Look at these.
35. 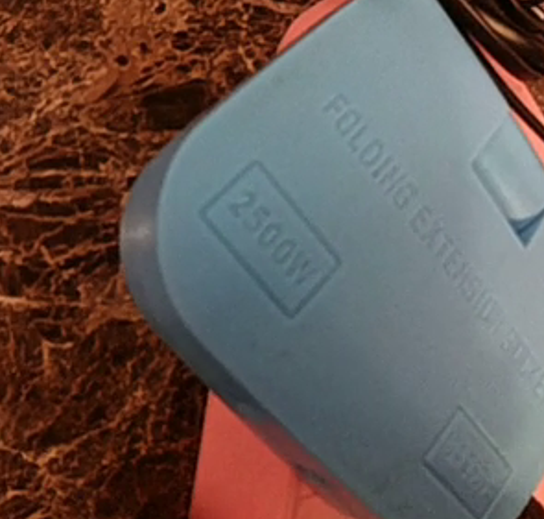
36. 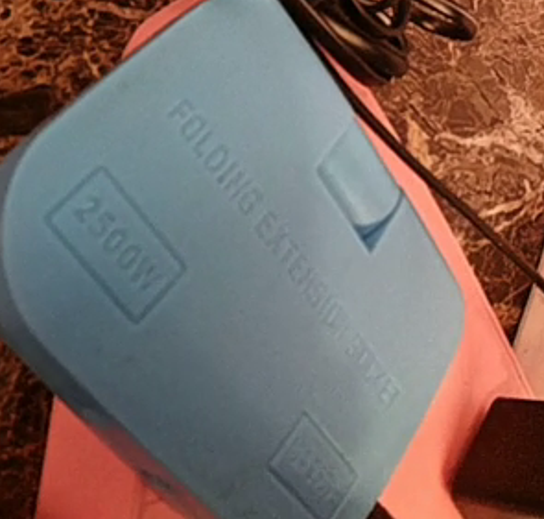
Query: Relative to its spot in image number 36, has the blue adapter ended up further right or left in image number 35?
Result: Right
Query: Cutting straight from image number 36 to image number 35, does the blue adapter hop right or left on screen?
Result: Right
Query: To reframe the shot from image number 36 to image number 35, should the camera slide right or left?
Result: Left
